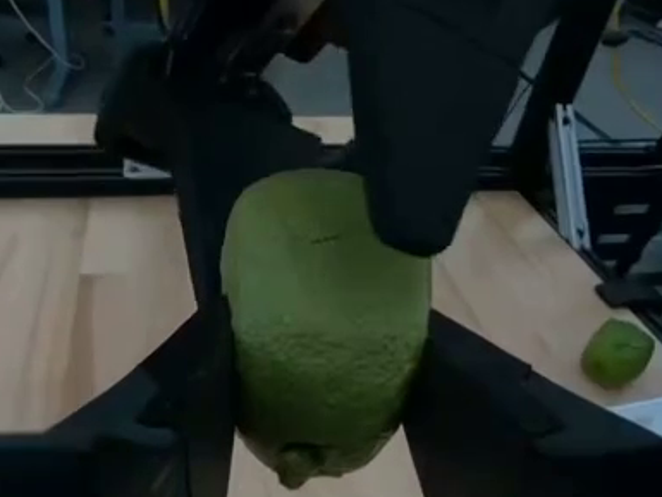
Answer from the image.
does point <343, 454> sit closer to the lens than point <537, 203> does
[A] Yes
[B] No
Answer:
A
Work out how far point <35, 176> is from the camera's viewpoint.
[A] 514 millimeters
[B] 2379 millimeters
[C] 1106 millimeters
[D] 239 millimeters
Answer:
A
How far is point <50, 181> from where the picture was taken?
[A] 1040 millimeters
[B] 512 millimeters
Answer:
B
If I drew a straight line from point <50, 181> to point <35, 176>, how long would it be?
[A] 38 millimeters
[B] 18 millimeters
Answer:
B
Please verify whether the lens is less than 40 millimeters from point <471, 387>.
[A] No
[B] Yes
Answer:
A
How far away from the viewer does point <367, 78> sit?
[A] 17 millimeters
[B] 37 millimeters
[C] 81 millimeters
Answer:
C
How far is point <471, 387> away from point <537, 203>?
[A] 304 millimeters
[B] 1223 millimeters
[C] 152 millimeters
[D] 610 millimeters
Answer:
D
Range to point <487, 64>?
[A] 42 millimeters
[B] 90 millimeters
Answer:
B
